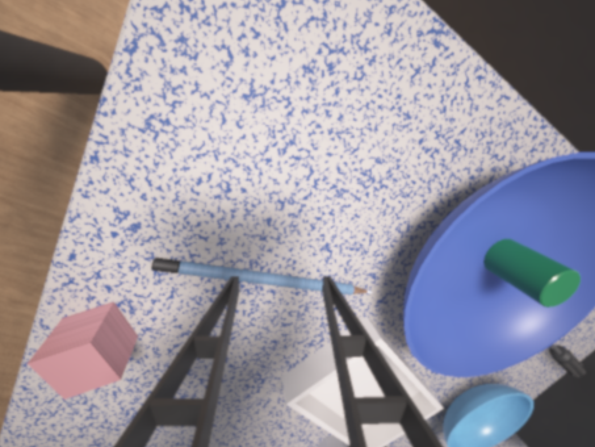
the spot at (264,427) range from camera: 0.24 meters.
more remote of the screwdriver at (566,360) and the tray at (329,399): The screwdriver.
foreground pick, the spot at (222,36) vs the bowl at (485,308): The spot at (222,36).
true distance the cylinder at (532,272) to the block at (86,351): 0.26 meters.
